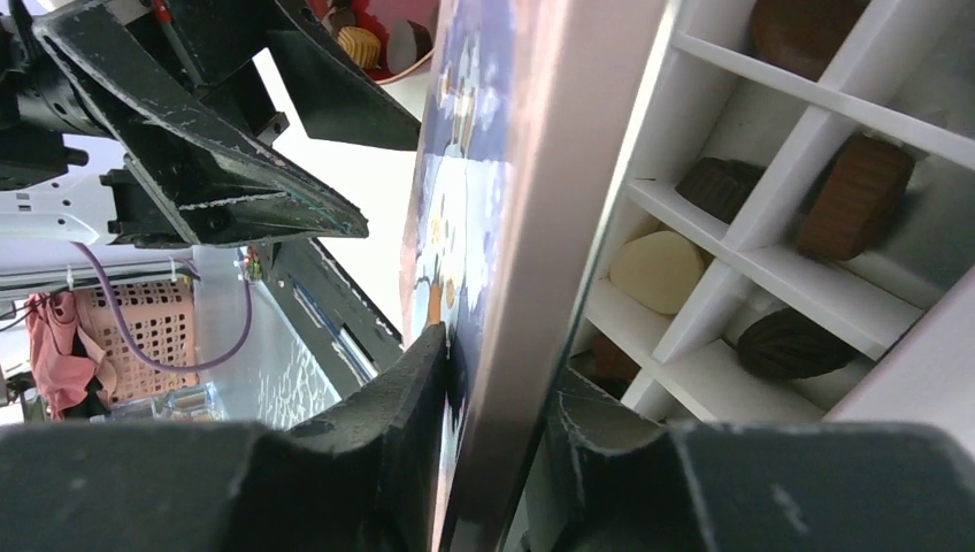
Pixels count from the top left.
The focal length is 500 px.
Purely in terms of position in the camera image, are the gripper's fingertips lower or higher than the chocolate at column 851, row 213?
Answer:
lower
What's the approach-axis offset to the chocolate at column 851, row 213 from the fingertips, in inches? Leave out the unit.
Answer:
0.7
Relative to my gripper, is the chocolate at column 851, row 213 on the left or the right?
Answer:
right
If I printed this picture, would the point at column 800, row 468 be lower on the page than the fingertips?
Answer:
yes
